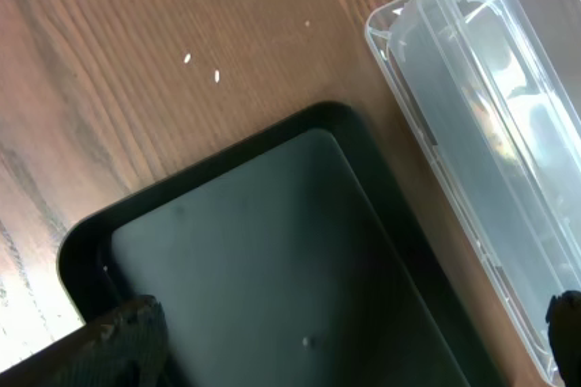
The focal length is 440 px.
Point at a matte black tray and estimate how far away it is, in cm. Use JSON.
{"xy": [271, 242], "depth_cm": 29.2}
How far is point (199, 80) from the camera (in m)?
0.293
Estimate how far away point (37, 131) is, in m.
0.260
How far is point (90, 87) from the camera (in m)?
0.272
